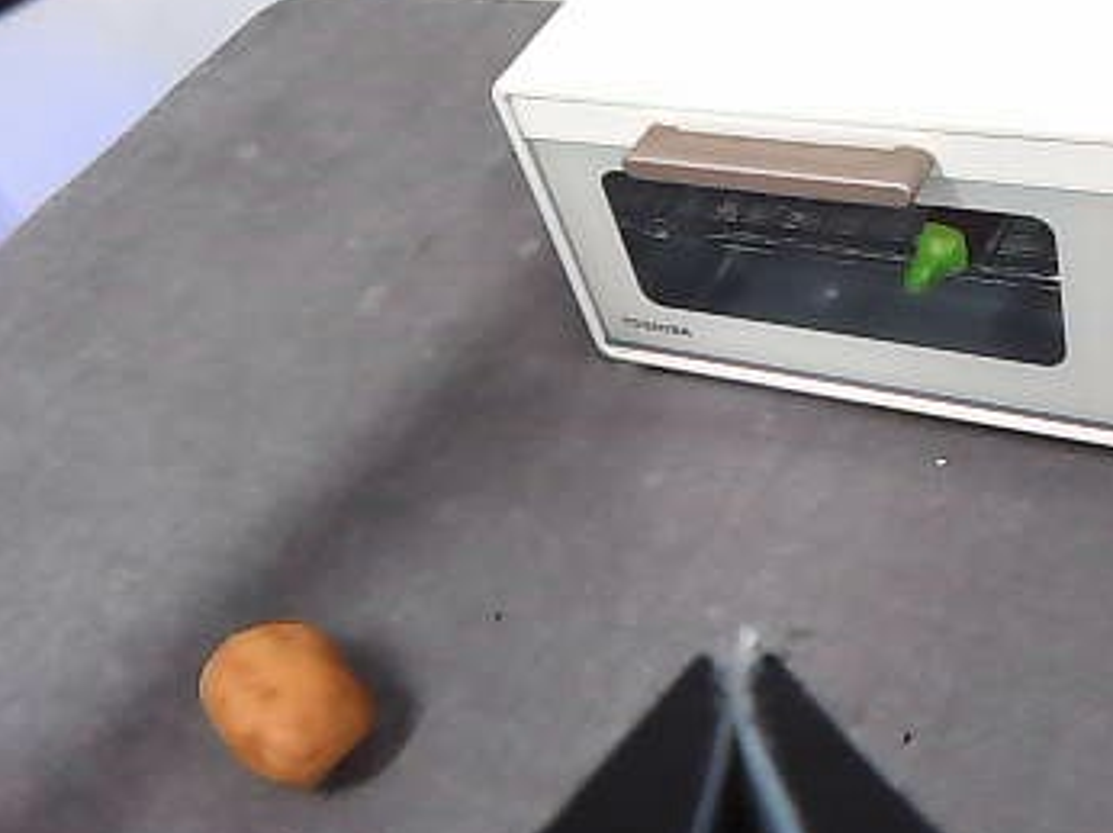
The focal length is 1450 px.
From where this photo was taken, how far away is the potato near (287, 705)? 63.1cm.
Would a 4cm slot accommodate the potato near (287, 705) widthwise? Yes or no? No.
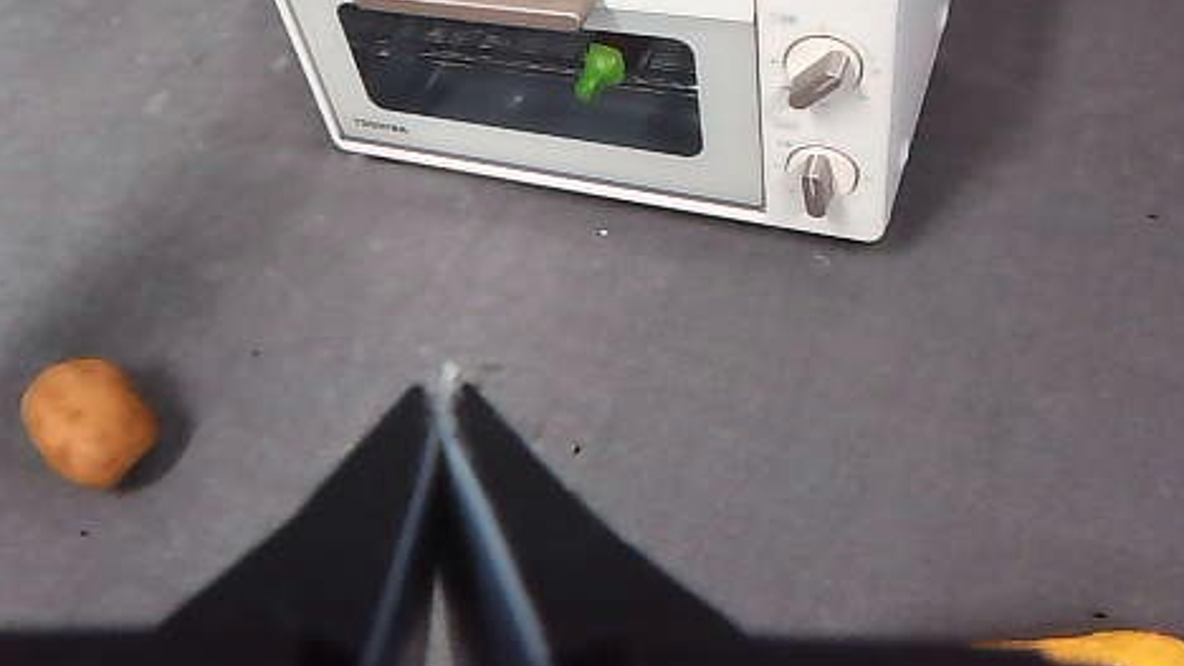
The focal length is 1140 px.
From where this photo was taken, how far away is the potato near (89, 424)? 63.2cm.
